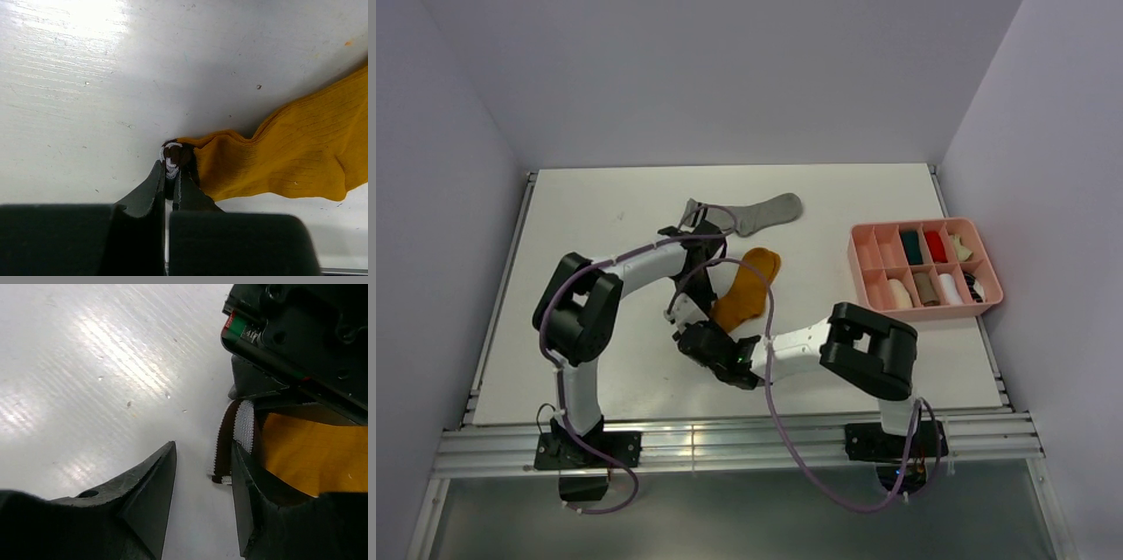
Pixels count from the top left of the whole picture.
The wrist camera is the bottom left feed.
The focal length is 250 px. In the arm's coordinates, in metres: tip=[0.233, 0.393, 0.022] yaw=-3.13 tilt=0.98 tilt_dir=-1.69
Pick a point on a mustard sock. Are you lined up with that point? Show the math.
Mustard sock: at (309, 451)
Going straight down, the gripper lands at: (199, 449)
Error right in the image ≈ 0.075 m
Error up in the image ≈ -0.003 m
Image right, in the arm's axes = (cos(yaw), sin(yaw)) = (cos(-3.13), sin(-3.13)) = (-1.000, -0.012)
Image up, in the arm's axes = (-sin(yaw), cos(yaw)) = (0.012, -1.000)
Move = error right × image right + error up × image up = 0.075 × (-1.000, -0.012) + (-0.003) × (0.012, -1.000) = (-0.075, 0.002) m
Target = tip + move = (0.233, 0.393) + (-0.075, 0.002) = (0.158, 0.395) m
Distance to move = √((-0.075)² + 0.002²) = 0.075 m
Lined up (within 0.02 m)? 0.075 ≥ 0.02, so no
